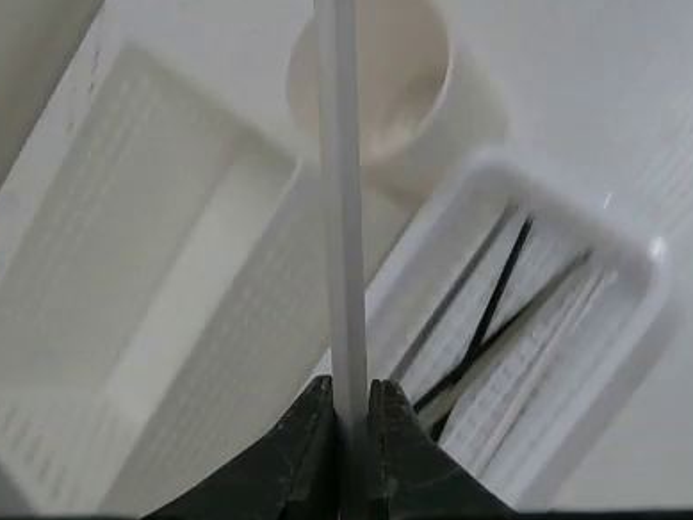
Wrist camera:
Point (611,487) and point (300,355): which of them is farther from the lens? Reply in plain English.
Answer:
Point (300,355) sits farther back.
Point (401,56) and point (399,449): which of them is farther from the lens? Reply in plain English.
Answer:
Point (401,56) sits farther back.
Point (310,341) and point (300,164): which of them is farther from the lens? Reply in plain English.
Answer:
Point (310,341) sits farther back.
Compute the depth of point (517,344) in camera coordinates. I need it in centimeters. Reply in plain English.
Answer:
The camera is 31 centimetres from point (517,344).
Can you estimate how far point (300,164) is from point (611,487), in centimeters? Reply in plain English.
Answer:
Roughly 19 centimetres in a straight line.
